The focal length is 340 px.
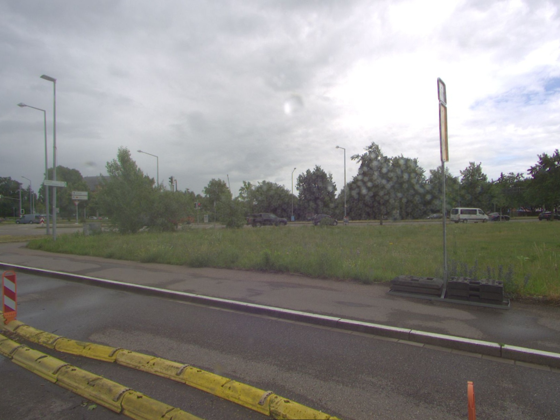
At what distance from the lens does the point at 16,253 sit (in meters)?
14.4

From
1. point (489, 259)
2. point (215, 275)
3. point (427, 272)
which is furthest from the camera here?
point (489, 259)

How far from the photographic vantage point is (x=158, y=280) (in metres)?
8.03

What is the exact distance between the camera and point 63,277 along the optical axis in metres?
9.37

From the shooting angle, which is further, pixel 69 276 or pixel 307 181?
pixel 307 181

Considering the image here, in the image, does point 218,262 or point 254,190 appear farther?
point 254,190

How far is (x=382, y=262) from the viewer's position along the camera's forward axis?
8.98 meters

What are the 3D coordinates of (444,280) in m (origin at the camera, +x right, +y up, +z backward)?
(3.04, -1.26, -6.14)

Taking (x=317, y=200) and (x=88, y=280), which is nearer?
(x=88, y=280)

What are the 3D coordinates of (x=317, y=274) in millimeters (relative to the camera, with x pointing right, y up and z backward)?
(854, -1408, -7767)

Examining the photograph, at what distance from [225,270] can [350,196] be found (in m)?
64.0

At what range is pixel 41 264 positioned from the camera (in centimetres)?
1127

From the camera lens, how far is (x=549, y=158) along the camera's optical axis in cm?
4948

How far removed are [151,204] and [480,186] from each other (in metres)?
73.8

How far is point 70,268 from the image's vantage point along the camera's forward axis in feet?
33.4

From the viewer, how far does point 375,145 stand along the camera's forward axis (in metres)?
44.9

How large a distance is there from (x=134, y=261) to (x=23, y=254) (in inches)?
236

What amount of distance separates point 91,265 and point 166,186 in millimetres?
17916

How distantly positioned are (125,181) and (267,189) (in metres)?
43.1

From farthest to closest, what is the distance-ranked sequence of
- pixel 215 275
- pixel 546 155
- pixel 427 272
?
1. pixel 546 155
2. pixel 215 275
3. pixel 427 272

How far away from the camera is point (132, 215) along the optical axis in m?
23.9

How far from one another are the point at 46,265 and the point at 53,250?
4717mm

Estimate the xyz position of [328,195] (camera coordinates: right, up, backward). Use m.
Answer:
(9.87, 2.78, -68.72)
